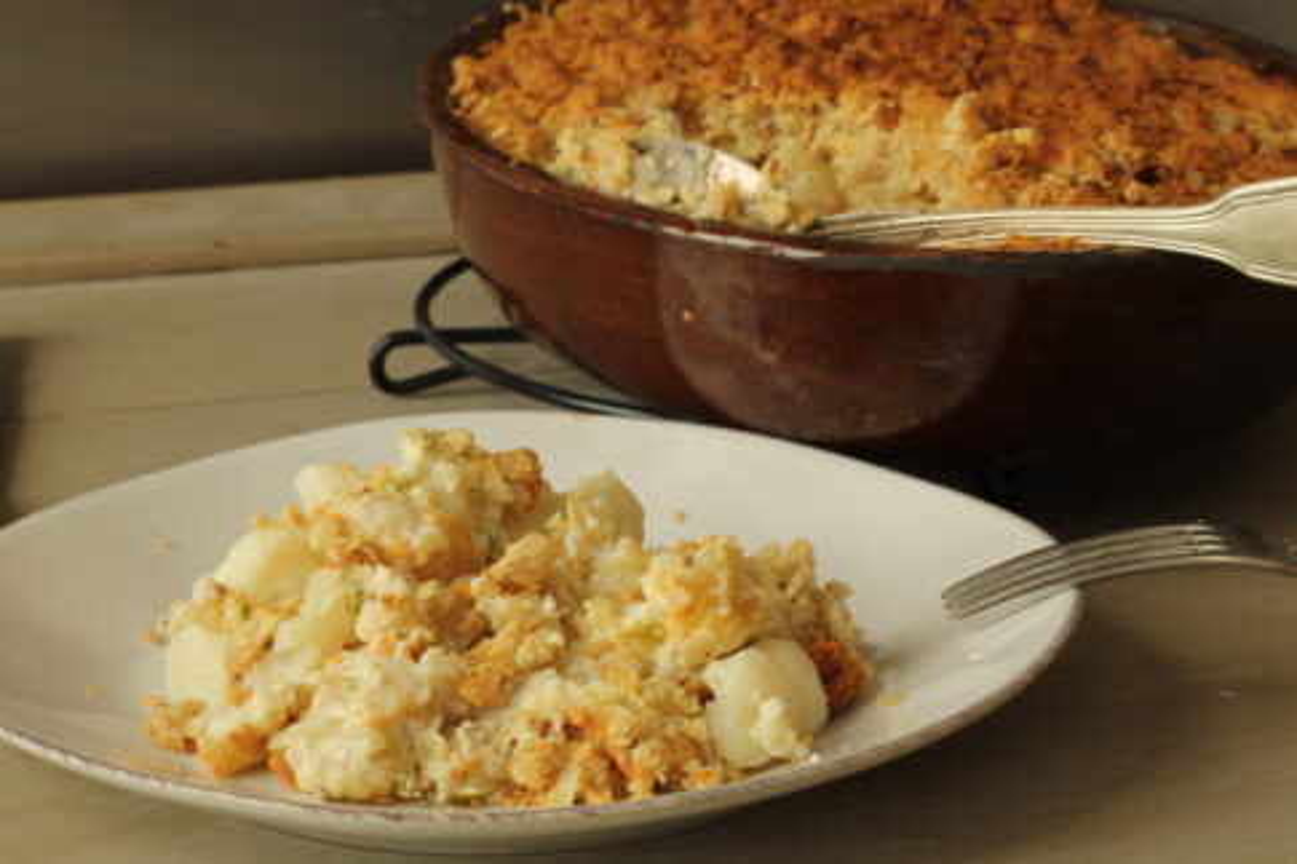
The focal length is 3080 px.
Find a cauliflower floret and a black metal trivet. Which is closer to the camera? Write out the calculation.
Cauliflower floret: at (763, 702), depth ≈ 60.8 cm
Black metal trivet: at (578, 402), depth ≈ 82.9 cm
Compare the depths: 60.8 < 82.9
Answer: cauliflower floret
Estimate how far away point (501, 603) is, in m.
0.63
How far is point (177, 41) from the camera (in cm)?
109.5
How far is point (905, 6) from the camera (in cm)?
89.0
